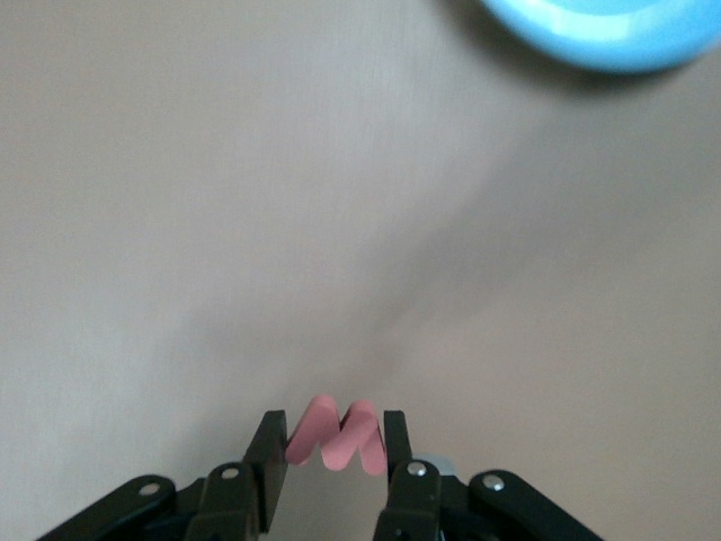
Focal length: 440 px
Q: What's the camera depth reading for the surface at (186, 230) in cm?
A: 23.4 centimetres
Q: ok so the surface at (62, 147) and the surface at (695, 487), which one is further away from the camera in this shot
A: the surface at (695, 487)
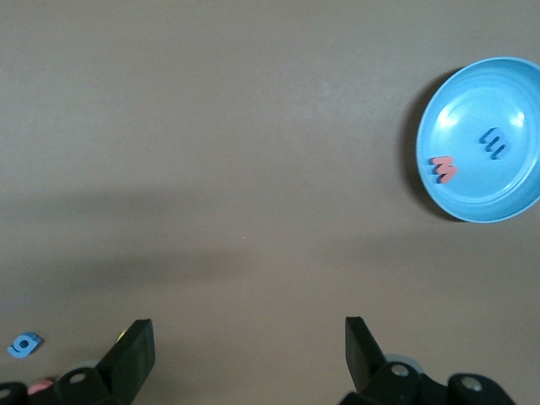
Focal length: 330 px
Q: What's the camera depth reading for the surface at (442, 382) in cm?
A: 47.3 centimetres
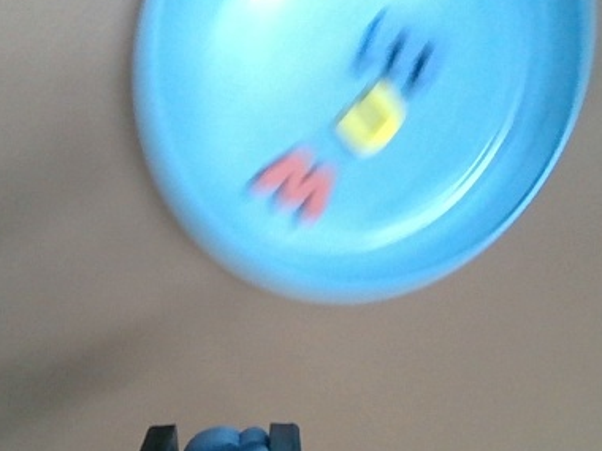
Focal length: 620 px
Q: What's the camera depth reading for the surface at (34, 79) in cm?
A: 23.7 centimetres
